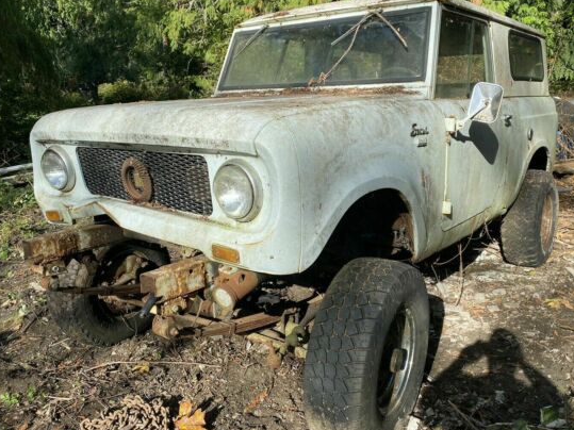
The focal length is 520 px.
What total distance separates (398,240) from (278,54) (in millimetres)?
1503

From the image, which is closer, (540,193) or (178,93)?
(540,193)

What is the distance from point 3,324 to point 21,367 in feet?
2.28

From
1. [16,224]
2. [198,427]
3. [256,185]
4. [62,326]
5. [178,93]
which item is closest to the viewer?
[256,185]

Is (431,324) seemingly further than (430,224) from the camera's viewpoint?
Yes

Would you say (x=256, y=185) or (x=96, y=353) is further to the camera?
(x=96, y=353)

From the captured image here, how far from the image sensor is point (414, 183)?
2526 mm

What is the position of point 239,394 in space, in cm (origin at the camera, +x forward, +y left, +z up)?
(286, 26, -98)

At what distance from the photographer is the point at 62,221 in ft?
9.15

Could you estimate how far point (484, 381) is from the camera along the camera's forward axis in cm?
292

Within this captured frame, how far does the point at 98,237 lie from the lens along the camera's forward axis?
2776 mm

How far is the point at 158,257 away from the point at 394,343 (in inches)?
65.9

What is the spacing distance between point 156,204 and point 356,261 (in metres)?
0.95

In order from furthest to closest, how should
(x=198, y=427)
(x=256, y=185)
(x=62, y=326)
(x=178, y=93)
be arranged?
(x=178, y=93), (x=62, y=326), (x=198, y=427), (x=256, y=185)

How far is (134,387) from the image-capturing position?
2947mm

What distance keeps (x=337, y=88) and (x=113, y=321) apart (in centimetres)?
201

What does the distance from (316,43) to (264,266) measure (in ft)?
6.29

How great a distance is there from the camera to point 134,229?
2.40m

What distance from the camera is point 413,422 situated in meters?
2.62

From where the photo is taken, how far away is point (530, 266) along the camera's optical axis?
14.5 ft

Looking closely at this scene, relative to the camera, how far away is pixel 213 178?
2.09 m

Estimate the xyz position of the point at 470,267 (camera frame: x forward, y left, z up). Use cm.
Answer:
(461, -163, -47)

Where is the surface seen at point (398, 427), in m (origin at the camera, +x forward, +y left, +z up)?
(2.43, -0.52, -1.00)
